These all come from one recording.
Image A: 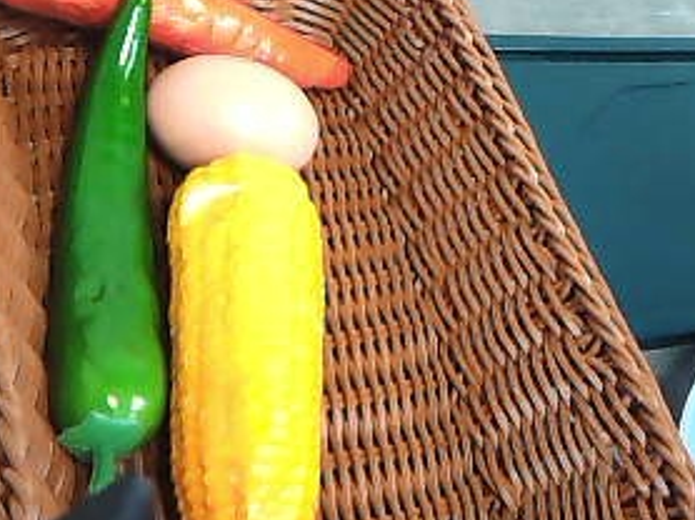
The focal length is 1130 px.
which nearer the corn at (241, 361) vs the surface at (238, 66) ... the corn at (241, 361)
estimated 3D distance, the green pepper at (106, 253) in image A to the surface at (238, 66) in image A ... 8.7 cm
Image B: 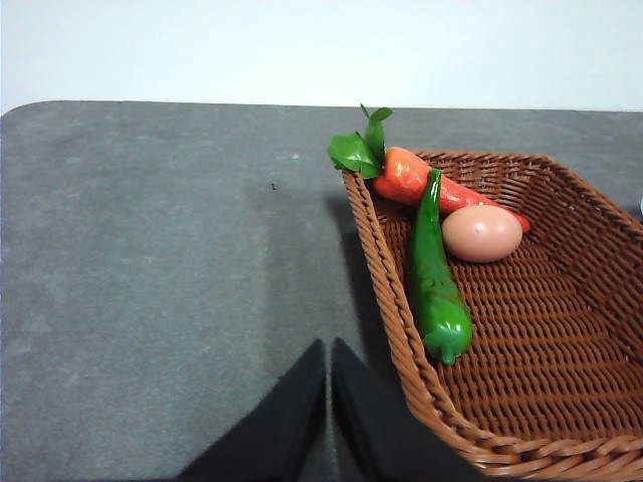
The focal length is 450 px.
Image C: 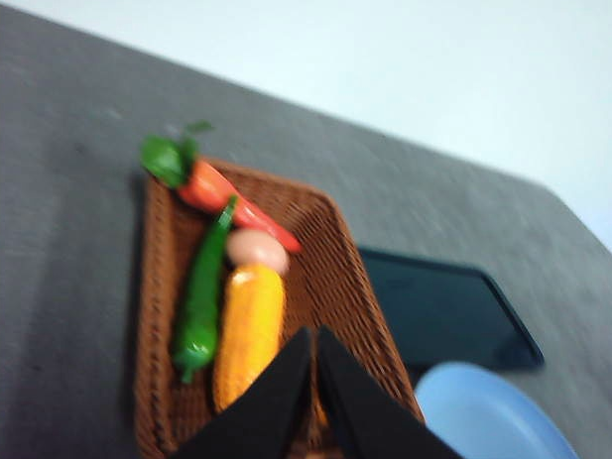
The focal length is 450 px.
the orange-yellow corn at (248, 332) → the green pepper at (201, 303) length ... 4.4 cm
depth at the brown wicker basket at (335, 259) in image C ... 45.1 cm
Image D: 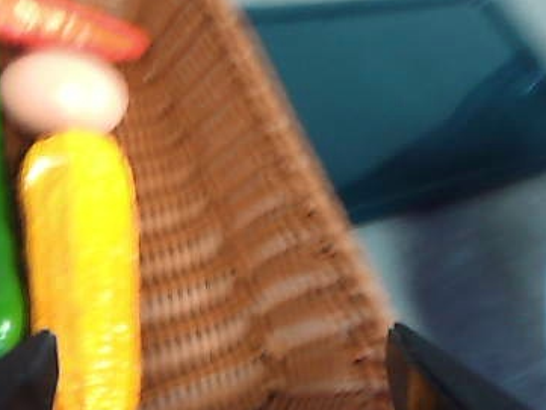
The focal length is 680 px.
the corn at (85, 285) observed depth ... 26.9 cm
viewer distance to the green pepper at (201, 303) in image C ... 34.2 cm
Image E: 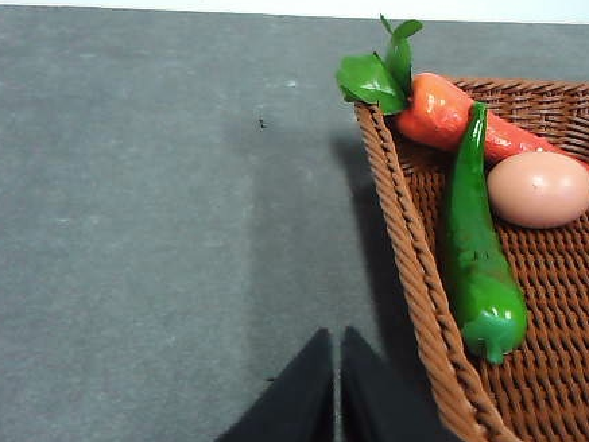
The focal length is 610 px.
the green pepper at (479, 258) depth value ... 27.9 cm
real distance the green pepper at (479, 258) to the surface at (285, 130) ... 23.7 cm
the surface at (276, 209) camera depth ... 38.6 cm
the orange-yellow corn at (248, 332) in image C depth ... 32.6 cm
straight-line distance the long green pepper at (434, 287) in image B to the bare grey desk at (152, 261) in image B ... 22.0 cm
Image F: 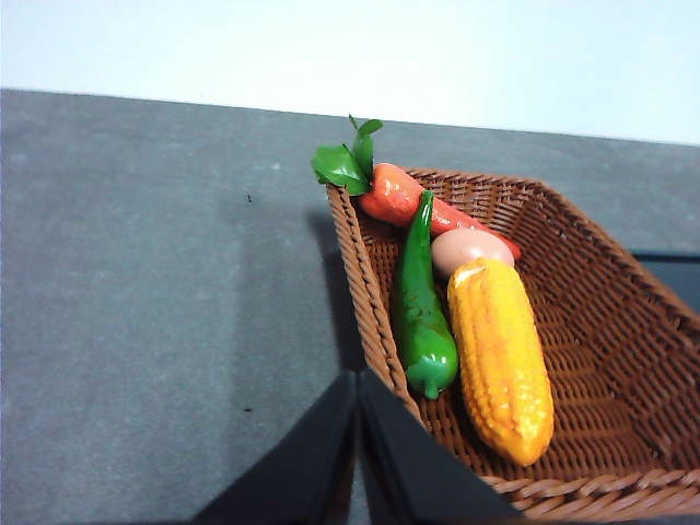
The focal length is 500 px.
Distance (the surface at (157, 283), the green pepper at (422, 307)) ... 18.7 cm
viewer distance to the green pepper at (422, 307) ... 29.3 cm
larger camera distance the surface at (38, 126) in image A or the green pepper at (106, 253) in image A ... the surface at (38, 126) in image A
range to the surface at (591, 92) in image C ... 95.7 cm
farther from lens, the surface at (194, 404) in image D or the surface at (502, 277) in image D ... the surface at (502, 277) in image D
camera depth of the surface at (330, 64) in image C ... 78.7 cm
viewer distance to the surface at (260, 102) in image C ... 75.1 cm
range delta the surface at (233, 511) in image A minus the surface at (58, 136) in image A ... -10.6 cm
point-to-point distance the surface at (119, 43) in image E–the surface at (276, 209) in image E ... 33.5 cm
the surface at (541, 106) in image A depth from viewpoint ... 51.3 cm
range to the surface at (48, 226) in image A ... 38.2 cm
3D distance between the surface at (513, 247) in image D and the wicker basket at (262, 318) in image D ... 19.2 cm
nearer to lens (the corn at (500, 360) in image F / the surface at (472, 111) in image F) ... the corn at (500, 360) in image F
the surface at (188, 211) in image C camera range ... 44.8 cm
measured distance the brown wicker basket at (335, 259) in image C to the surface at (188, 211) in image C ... 15.3 cm
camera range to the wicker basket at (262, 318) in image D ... 33.7 cm
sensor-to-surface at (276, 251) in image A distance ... 34.4 cm
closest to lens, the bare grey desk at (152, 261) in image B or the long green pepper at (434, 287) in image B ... the long green pepper
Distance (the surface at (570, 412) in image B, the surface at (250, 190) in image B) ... 34.1 cm
